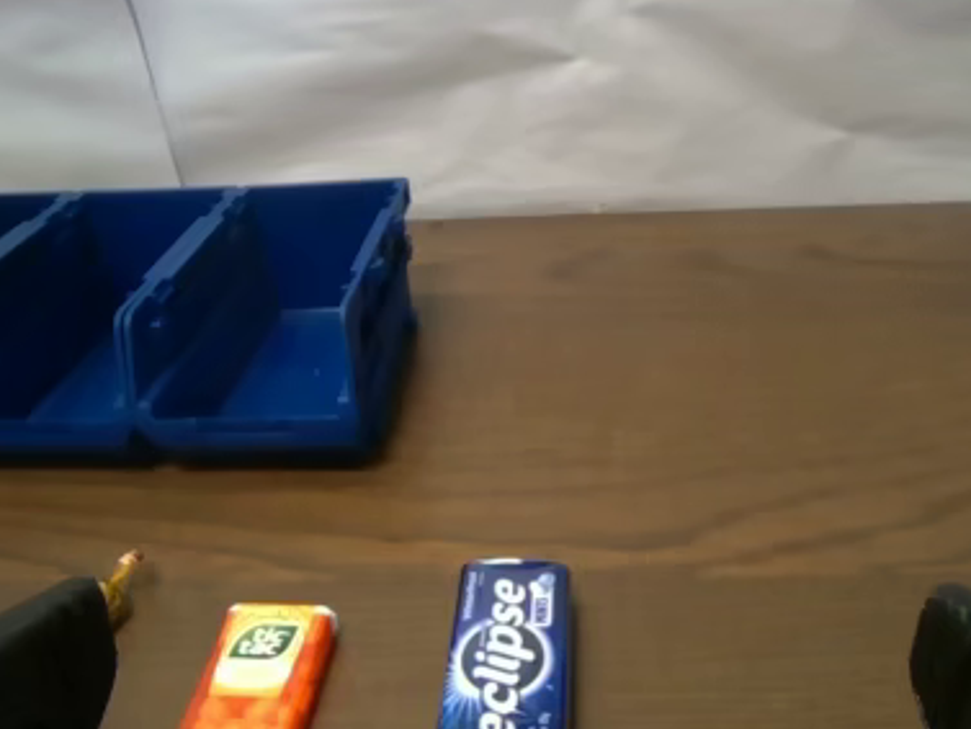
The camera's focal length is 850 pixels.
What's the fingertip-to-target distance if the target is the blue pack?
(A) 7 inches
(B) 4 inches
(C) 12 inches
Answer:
(A)
